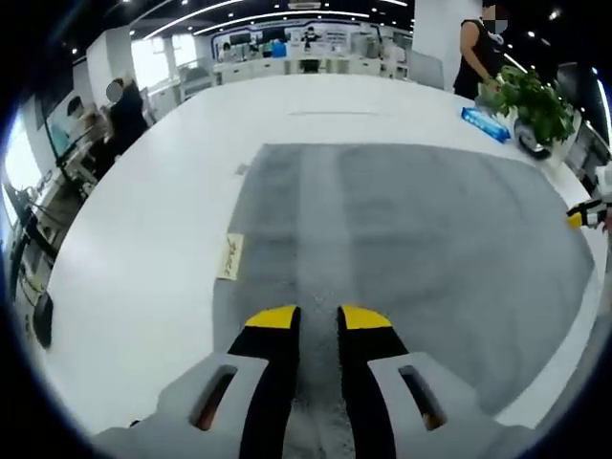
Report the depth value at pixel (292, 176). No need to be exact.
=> about 22 centimetres
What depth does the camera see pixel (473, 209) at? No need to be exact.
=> about 18 centimetres
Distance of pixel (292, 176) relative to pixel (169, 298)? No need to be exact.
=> about 17 centimetres
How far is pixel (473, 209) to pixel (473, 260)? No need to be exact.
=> about 7 centimetres
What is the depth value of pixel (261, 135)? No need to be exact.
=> about 30 centimetres
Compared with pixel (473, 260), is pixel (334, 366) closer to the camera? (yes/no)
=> yes
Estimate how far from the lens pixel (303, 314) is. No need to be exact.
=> about 12 centimetres
